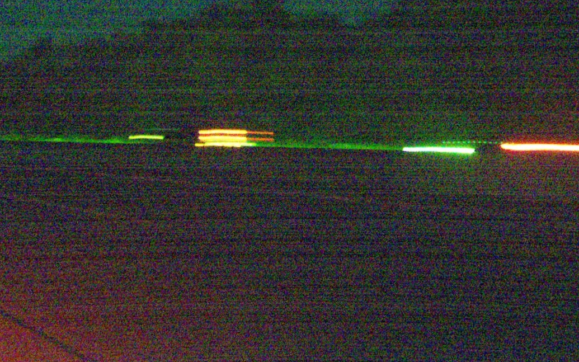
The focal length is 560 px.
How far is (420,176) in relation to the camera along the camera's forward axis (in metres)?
11.9

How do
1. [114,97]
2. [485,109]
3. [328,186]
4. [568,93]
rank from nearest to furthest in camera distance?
1. [328,186]
2. [568,93]
3. [485,109]
4. [114,97]

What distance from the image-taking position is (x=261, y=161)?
1521cm

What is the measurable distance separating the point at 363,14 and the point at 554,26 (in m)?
28.9

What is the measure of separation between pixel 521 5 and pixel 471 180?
92.9 feet

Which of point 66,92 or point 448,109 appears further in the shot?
point 66,92

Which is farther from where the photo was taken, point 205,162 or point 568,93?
point 568,93

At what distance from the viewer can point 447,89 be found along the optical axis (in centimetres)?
3923

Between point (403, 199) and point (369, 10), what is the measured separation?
53.9 meters

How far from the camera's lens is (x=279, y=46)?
2027 inches

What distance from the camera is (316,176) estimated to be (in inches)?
542

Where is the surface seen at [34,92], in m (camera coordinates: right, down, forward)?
(-35.77, -12.14, 78.52)

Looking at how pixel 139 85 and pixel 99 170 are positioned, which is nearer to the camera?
pixel 99 170

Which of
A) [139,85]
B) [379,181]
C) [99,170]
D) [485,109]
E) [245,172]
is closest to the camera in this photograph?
[379,181]

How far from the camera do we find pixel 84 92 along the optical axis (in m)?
67.4

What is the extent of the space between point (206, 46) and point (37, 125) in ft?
119

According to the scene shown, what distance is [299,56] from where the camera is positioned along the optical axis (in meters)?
42.1

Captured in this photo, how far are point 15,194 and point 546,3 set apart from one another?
31.2 m

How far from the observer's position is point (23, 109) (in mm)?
71452

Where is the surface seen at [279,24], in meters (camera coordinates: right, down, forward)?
(-0.86, -13.97, 50.42)

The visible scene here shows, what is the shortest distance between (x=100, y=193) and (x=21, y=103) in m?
72.4

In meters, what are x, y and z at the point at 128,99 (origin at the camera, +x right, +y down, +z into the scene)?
(-16.90, -8.33, 58.63)

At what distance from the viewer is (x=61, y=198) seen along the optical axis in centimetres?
1226
